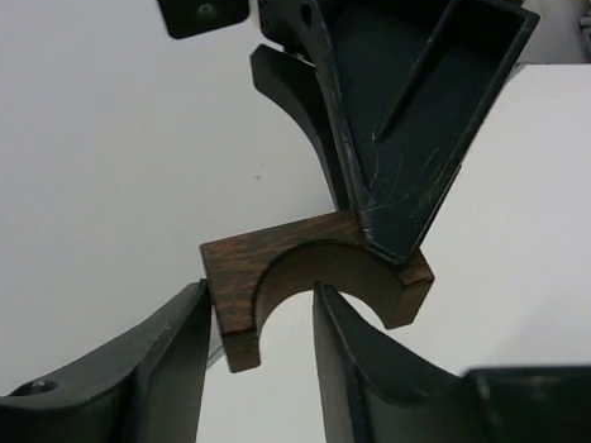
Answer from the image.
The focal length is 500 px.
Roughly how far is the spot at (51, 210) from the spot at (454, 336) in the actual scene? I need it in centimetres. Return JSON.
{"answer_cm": 53.2}
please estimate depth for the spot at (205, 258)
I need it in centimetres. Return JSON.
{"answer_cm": 14.0}
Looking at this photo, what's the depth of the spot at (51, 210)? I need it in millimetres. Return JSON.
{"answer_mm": 657}
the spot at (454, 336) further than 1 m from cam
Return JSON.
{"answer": false}
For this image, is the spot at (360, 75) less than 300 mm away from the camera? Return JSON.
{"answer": true}
